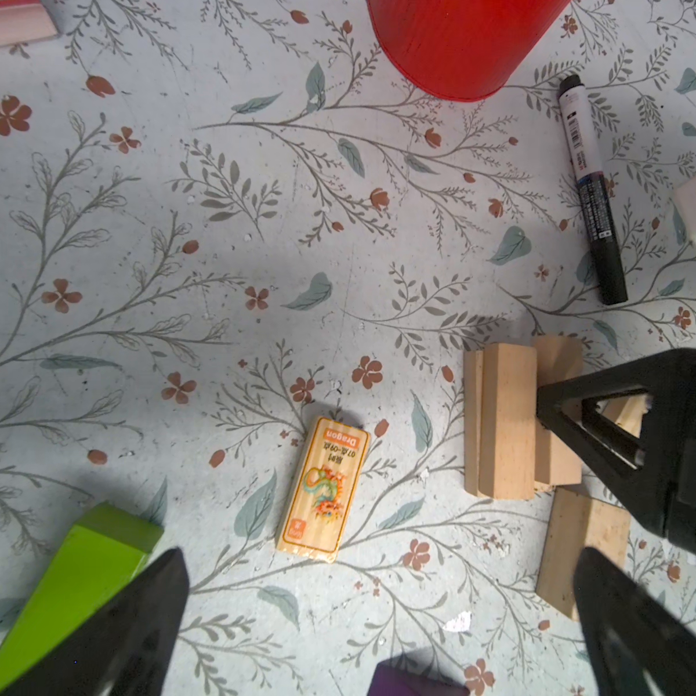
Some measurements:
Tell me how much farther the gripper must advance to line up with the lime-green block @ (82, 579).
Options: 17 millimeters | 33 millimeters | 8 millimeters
33 millimeters

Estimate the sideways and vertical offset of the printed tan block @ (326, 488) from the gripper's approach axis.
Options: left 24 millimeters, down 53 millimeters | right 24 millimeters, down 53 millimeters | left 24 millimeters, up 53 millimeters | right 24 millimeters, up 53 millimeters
left 24 millimeters, down 53 millimeters

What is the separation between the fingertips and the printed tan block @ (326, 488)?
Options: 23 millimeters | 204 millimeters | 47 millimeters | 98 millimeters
98 millimeters

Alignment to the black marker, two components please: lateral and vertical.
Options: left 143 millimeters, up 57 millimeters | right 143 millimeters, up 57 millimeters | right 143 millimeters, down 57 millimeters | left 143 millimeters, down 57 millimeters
right 143 millimeters, up 57 millimeters

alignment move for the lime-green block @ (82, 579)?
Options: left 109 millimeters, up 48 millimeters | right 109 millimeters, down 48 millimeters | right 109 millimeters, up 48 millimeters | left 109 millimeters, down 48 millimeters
left 109 millimeters, down 48 millimeters

